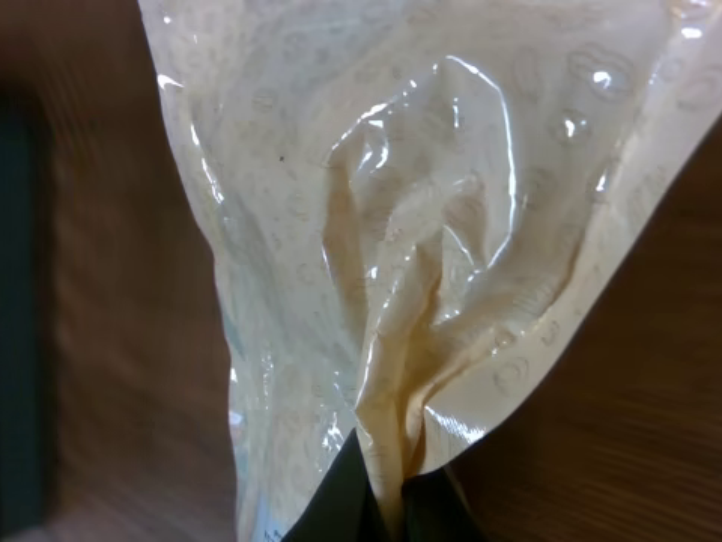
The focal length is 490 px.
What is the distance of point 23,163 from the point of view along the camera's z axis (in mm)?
335

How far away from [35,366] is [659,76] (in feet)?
1.339

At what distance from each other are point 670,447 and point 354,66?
0.152m

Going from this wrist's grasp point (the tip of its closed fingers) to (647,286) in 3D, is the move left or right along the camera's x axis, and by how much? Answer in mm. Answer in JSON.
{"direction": "right", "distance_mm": 69}

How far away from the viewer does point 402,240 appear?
157 millimetres

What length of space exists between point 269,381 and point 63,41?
25.1 cm

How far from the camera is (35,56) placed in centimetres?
32.8

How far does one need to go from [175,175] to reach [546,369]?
0.633 feet

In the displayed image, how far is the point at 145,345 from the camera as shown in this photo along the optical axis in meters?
0.271

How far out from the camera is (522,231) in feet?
0.437

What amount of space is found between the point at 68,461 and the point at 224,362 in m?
0.196

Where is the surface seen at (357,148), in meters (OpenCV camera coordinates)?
(-0.001, -0.042, 0.169)

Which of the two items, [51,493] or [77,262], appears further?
[51,493]

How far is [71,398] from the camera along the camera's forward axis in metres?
0.331

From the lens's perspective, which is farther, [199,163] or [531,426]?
[199,163]

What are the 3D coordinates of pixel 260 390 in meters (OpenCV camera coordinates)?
(-0.043, 0.052, 0.214)

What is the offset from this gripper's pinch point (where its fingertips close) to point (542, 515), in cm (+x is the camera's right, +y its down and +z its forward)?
(5.0, 3.9, 4.9)

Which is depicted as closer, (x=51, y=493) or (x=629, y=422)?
(x=629, y=422)

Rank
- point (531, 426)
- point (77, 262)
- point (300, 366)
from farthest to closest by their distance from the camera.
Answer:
1. point (77, 262)
2. point (300, 366)
3. point (531, 426)

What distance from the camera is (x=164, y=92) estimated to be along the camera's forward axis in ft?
0.795

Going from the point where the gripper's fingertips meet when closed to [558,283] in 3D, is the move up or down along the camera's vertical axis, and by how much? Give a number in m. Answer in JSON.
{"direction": "up", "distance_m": 0.031}

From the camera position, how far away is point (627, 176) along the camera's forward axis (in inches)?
4.89

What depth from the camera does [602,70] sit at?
124 mm

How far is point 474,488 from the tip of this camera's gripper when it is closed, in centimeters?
7.9

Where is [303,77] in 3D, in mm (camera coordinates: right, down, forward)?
(-22, -74, 188)

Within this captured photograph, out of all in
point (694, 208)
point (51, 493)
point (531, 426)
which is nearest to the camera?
point (694, 208)

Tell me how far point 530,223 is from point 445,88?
0.165 ft
